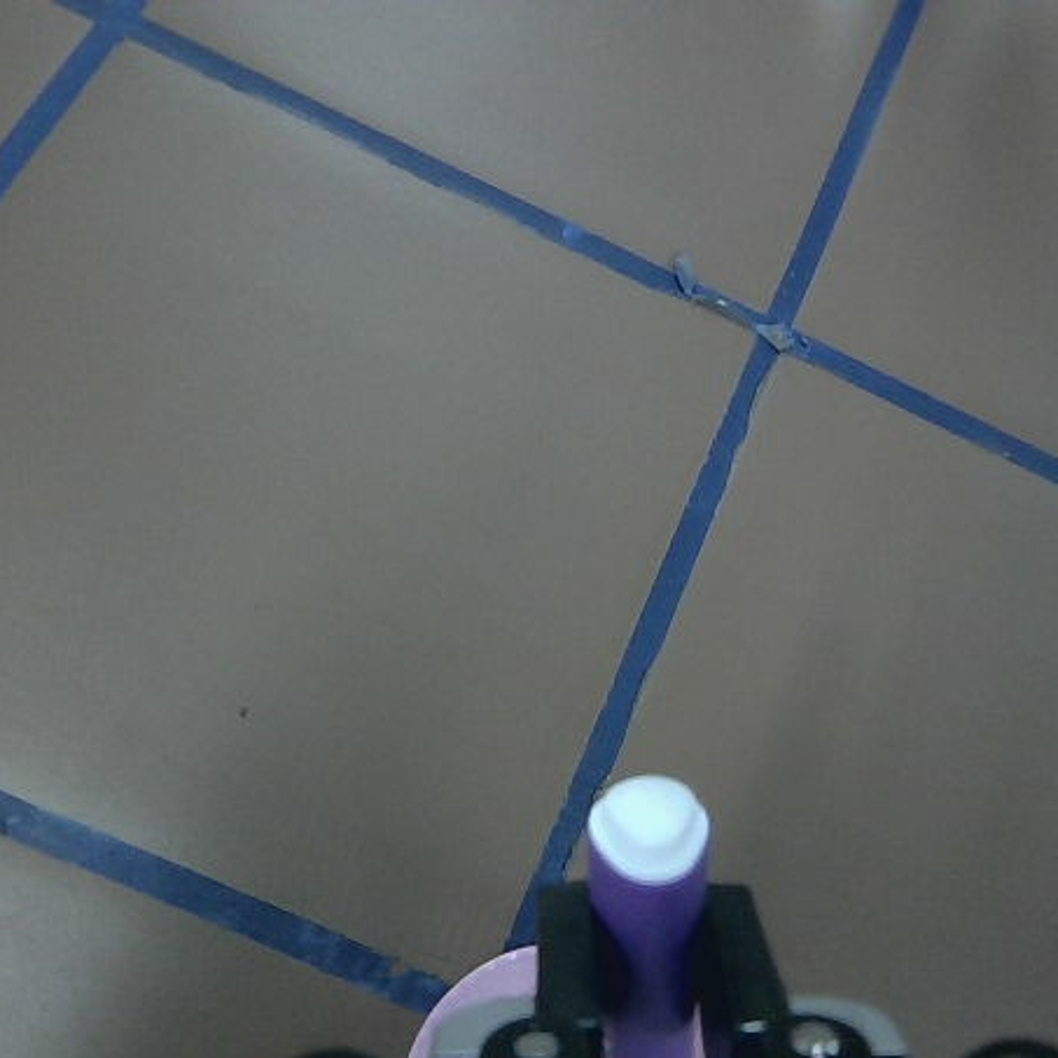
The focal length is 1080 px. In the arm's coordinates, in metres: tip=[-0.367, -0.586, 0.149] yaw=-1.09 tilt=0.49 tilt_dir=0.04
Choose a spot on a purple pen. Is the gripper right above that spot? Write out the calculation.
Purple pen: at (641, 937)
Spot straight below the gripper: (644, 953)
Error right in the image ≈ -0.004 m
Error up in the image ≈ 0.002 m
Image right, in the arm's axes = (cos(yaw), sin(yaw)) = (cos(-1.09), sin(-1.09)) = (0.462, -0.887)
Image up, in the arm's axes = (-sin(yaw), cos(yaw)) = (0.887, 0.462)
Move = error right × image right + error up × image up = -0.004 × (0.462, -0.887) + 0.002 × (0.887, 0.462) = (0.000, 0.004) m
Target = tip + move = (-0.367, -0.586) + (0.000, 0.004) = (-0.367, -0.582) m
Distance to move = √(0.000² + 0.004²) = 0.004 m
Lined up (within 0.02 m)? 0.004 < 0.02, so yes
